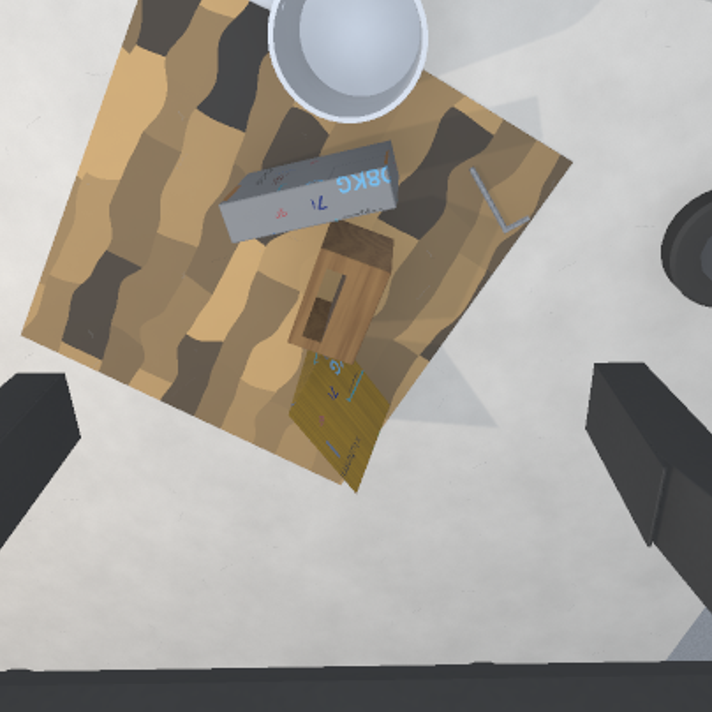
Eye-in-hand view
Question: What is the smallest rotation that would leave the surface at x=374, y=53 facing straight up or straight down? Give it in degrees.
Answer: 0 deg.

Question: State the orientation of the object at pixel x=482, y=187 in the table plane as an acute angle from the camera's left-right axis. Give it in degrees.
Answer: 57 deg.

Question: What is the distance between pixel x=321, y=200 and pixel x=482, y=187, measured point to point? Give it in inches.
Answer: 5.2 inches.

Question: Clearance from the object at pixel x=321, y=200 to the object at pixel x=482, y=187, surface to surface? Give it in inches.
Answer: 2.0 inches.

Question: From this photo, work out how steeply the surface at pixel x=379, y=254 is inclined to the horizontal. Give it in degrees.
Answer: 90 deg.

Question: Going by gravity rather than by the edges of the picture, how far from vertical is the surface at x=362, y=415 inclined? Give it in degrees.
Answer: 16 deg.

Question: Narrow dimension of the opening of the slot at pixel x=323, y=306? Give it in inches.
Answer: 0.6 inches.

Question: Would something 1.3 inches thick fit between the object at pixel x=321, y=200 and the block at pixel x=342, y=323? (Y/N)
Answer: N.

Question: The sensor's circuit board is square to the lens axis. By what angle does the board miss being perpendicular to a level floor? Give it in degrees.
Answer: 59 deg.

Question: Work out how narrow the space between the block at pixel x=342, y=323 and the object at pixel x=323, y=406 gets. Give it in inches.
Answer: 0.7 inches.

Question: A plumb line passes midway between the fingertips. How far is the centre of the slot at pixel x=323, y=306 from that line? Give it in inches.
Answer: 5.0 inches.

